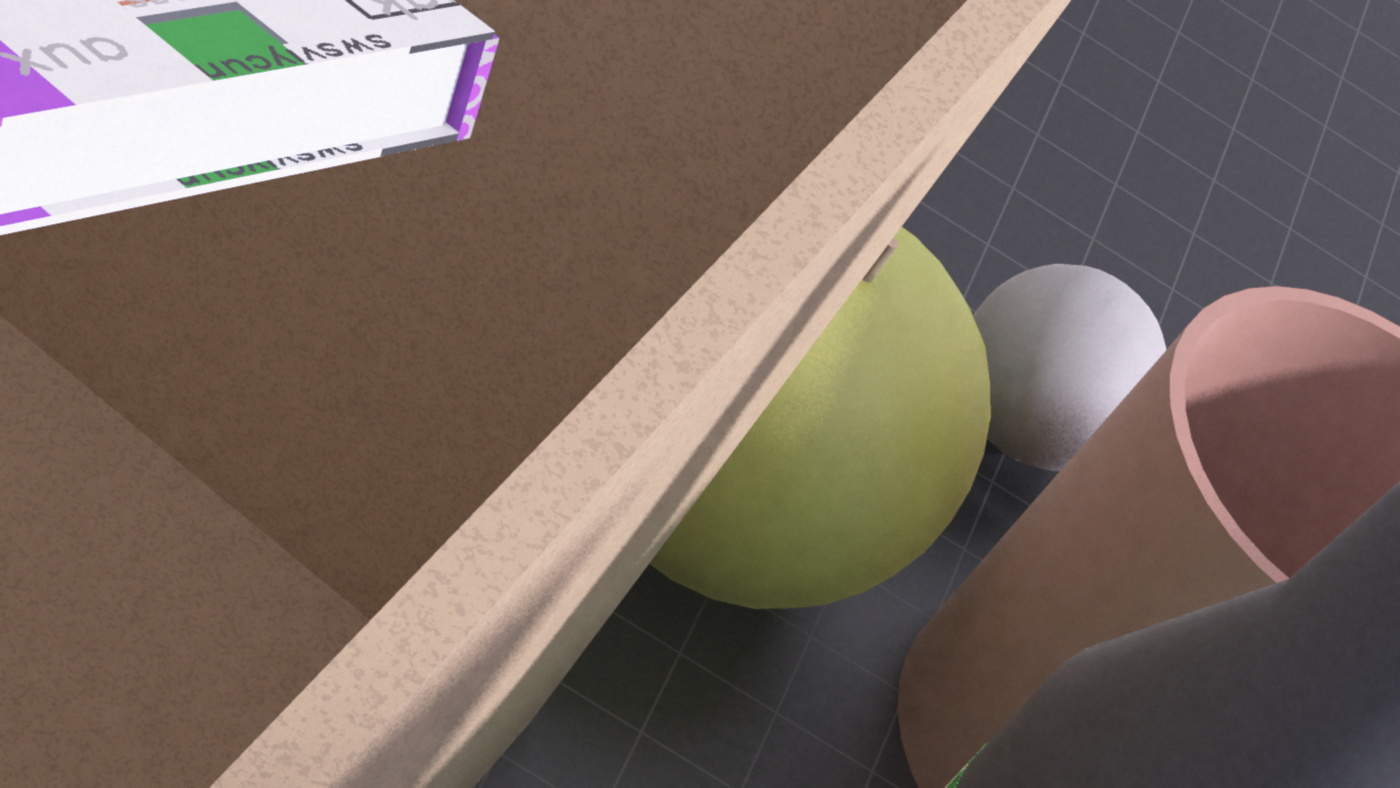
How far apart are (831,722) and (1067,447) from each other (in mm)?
83

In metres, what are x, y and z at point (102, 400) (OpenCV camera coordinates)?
(-0.108, 0.001, 0.603)

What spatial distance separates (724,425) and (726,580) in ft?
0.48

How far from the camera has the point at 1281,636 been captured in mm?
433

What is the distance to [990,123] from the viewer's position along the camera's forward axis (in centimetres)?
76.4

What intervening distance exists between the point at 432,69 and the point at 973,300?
0.37 meters

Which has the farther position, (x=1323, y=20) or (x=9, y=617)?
(x=1323, y=20)

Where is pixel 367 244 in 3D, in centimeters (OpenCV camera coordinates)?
(-5.5, -2.5, 54.9)

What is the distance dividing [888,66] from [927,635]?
7.58 inches

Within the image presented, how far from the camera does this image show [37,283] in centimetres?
59.5

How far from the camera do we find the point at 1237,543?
0.56m

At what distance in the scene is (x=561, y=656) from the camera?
1.738 feet

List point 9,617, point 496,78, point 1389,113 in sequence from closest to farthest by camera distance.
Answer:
point 496,78 < point 9,617 < point 1389,113

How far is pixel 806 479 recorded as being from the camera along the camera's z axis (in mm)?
591

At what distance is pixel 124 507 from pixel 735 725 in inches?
4.76

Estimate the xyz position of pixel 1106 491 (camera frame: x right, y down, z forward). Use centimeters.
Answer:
(7.1, 1.7, 58.8)

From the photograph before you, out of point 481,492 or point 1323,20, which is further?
point 1323,20

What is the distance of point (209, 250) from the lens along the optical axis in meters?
0.57

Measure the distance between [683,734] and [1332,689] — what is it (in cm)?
21.2

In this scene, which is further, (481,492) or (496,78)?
(481,492)

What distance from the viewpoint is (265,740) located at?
1.007 ft

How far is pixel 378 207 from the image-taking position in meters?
0.54

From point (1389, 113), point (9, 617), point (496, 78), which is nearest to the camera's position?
point (496, 78)
